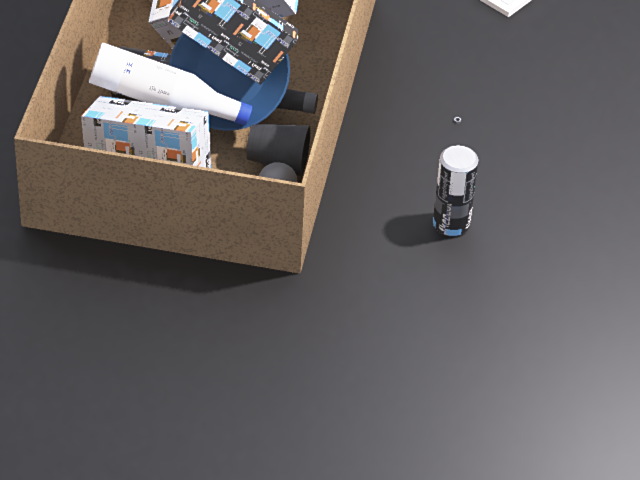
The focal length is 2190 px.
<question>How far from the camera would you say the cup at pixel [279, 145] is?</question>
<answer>3.12 metres</answer>
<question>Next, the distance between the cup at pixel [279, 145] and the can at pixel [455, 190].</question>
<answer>0.27 metres</answer>
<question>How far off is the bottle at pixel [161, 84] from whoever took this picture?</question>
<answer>3.09 metres</answer>
